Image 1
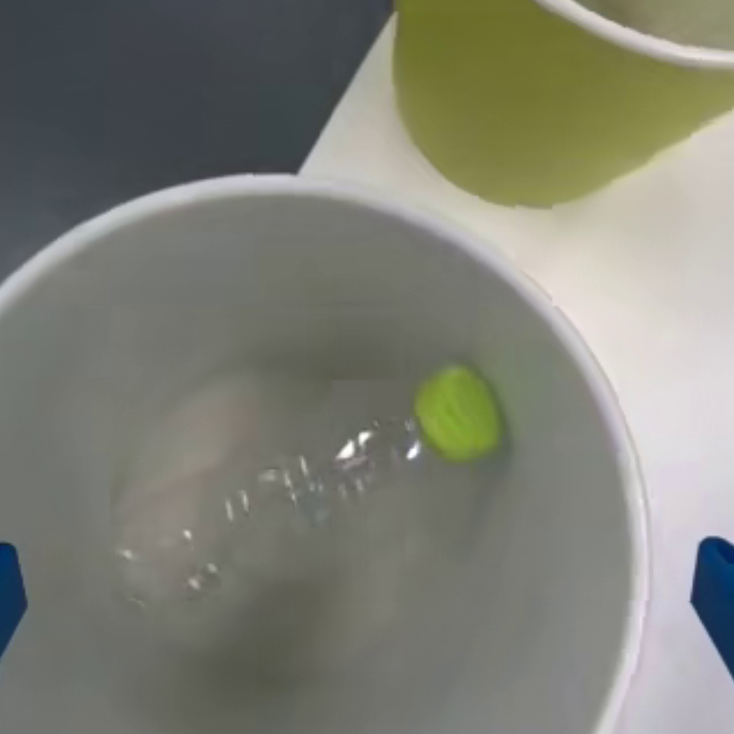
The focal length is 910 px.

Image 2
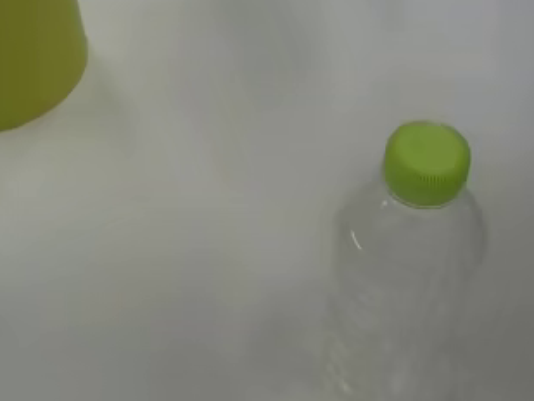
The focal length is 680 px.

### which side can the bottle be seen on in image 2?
right

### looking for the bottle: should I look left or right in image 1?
left

